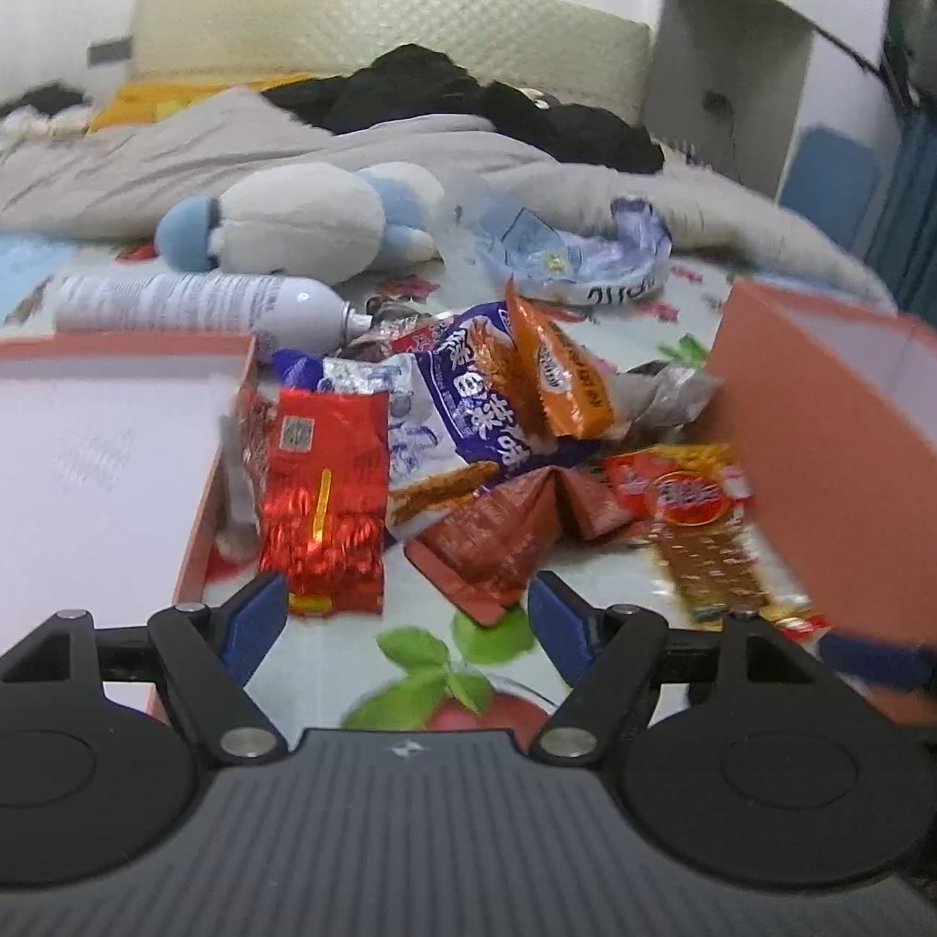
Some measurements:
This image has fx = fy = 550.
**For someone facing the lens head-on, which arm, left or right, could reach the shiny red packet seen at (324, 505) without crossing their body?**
Right

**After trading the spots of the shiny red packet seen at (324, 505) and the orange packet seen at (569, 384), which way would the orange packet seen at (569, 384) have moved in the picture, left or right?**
Left

